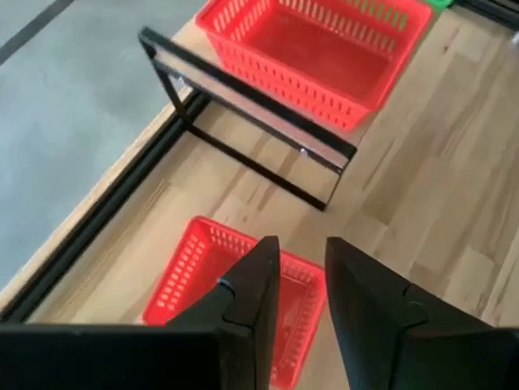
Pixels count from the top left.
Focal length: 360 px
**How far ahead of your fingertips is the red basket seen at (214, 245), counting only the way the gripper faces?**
~266 millimeters

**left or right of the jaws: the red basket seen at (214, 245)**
left

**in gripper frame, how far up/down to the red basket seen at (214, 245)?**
down: 141 millimeters

